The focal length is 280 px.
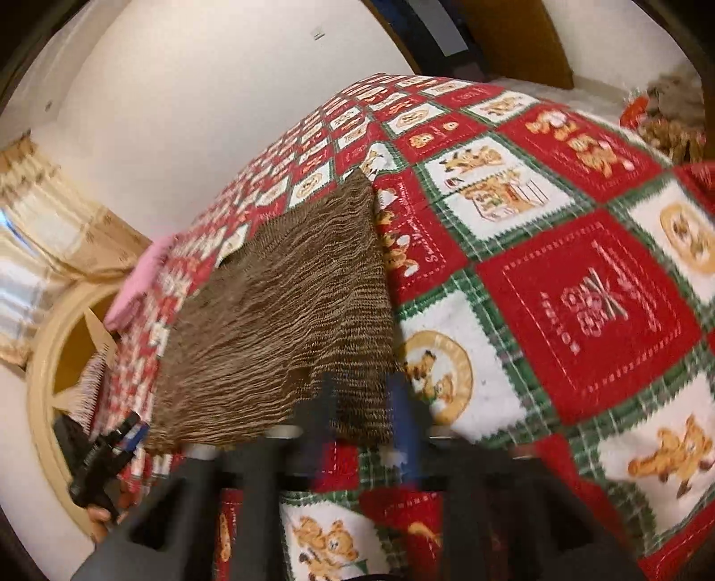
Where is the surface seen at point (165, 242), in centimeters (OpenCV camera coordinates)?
(-113.5, -39.0, 128.6)

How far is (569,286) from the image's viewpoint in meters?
0.11

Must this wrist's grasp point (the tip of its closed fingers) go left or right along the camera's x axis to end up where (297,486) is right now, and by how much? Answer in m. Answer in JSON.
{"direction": "left", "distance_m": 0.019}

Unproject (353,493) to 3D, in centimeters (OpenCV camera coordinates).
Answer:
(-0.3, 9.1, 11.6)

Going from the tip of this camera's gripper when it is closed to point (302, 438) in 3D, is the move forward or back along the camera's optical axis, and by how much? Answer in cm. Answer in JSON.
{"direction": "back", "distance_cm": 4.9}

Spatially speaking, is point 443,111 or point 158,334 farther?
point 158,334

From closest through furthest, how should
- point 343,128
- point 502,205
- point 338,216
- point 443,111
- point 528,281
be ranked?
point 528,281 → point 502,205 → point 338,216 → point 443,111 → point 343,128

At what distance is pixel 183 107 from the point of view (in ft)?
4.17

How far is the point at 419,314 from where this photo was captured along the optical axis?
0.501 feet

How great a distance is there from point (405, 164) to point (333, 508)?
29.4cm

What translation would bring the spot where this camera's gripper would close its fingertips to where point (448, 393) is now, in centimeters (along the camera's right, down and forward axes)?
(4.0, 0.2, -1.0)

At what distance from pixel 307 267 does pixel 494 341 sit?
6.22 inches

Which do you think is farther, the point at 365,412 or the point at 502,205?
the point at 502,205

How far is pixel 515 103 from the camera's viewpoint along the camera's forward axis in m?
0.21

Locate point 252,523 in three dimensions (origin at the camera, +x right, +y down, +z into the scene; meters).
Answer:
(-0.024, 0.048, 0.045)

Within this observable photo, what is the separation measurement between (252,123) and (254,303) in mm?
1981

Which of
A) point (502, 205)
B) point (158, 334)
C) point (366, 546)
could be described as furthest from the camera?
point (158, 334)

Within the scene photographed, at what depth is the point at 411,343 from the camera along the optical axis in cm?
14.6

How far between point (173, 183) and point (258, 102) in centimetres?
87.4

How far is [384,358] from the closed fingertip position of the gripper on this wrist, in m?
0.02

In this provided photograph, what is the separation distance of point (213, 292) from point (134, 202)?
2.07 m

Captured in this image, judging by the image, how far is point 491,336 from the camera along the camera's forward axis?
0.12 meters

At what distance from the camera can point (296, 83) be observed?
1456 millimetres

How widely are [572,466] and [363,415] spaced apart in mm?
97

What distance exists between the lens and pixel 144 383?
473 mm

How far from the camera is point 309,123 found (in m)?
0.77

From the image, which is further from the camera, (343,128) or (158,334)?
(158,334)
